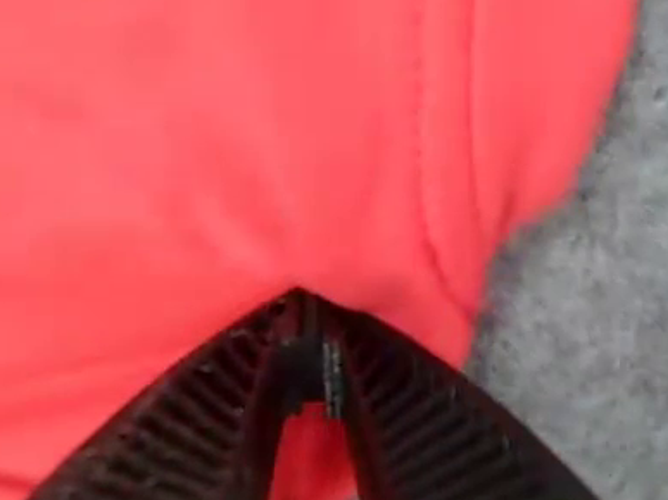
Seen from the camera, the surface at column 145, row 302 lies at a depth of 12.3 cm.
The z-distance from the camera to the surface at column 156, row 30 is 11.1 cm.
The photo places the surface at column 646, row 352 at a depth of 13.0 cm.
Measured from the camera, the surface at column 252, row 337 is 11.6 cm away.
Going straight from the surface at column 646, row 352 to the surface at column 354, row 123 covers 6.2 cm.
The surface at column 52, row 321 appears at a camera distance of 12.3 cm.
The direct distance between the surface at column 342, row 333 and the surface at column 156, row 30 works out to 5.2 cm.
